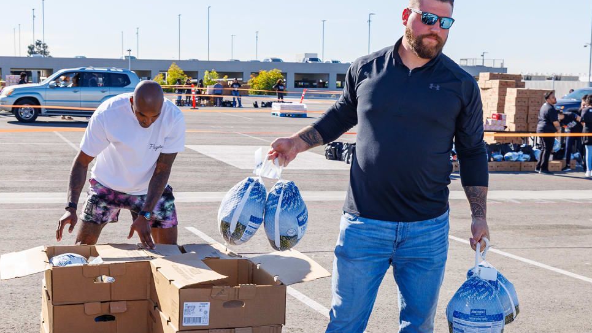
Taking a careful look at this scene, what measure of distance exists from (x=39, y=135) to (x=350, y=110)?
18337 millimetres

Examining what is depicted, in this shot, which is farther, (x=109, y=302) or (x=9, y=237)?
(x=9, y=237)

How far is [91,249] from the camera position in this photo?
173 inches

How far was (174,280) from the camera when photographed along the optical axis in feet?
11.9

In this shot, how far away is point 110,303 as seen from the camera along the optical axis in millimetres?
3982

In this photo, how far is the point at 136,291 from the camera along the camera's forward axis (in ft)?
13.3

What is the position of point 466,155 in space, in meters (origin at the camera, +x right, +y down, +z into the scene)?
(0.93, -0.06, 3.76)

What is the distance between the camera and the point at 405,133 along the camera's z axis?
3.57 metres

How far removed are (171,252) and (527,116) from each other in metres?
16.1

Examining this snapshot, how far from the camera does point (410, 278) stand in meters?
3.72

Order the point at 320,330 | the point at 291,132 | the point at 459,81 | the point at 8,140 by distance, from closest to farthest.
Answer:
the point at 459,81 < the point at 320,330 < the point at 8,140 < the point at 291,132

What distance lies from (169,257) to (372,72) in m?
1.61

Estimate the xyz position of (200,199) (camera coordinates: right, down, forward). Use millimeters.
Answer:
(-1538, 525, 11289)

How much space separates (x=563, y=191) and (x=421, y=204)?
11201 millimetres

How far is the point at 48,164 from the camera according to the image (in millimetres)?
14637

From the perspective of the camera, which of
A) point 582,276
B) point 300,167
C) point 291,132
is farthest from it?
point 291,132

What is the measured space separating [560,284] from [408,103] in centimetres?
440

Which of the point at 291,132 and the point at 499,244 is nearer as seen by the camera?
the point at 499,244

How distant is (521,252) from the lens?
8.40 m

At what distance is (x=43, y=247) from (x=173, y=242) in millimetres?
1077

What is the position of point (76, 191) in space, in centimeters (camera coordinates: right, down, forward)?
(-149, 17, 480)

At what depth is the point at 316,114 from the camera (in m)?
38.7

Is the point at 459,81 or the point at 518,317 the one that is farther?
the point at 518,317
